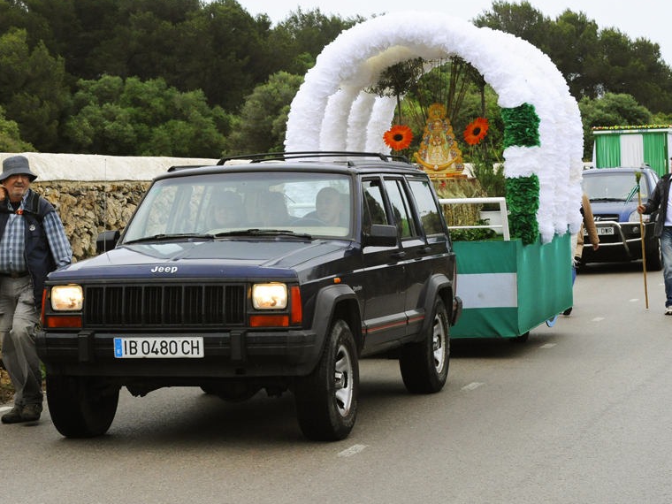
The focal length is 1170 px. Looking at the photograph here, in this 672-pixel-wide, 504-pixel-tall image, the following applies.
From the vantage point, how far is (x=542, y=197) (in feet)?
41.1

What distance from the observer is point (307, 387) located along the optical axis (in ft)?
24.2

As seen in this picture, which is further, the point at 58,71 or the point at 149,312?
the point at 58,71

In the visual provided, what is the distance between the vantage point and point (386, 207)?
907 centimetres

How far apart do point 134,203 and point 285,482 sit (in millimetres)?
7481

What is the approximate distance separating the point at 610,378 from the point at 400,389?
1881 millimetres

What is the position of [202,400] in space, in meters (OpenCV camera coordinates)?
(-1.11, 1.23, 9.70)

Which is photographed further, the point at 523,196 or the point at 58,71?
the point at 58,71

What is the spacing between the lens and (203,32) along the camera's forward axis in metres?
77.1

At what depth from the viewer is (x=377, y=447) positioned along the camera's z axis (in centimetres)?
751

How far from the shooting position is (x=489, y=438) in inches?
307

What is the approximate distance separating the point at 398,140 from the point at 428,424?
7597 mm

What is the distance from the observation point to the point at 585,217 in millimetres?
16385

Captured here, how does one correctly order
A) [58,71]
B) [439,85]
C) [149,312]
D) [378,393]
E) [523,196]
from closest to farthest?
1. [149,312]
2. [378,393]
3. [523,196]
4. [439,85]
5. [58,71]

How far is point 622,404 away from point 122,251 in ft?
13.0

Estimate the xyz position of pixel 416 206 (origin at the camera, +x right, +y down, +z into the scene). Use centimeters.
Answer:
(67, -38, 974)

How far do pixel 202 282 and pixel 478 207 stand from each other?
603 cm

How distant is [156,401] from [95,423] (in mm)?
1676

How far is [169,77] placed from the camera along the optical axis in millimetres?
75790

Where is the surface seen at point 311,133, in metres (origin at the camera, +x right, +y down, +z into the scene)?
(-0.30, -1.49, 14.62)

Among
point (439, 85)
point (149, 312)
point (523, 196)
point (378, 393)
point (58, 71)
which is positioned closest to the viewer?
point (149, 312)

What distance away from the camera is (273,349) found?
7.07 m

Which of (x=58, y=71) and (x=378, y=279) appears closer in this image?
(x=378, y=279)
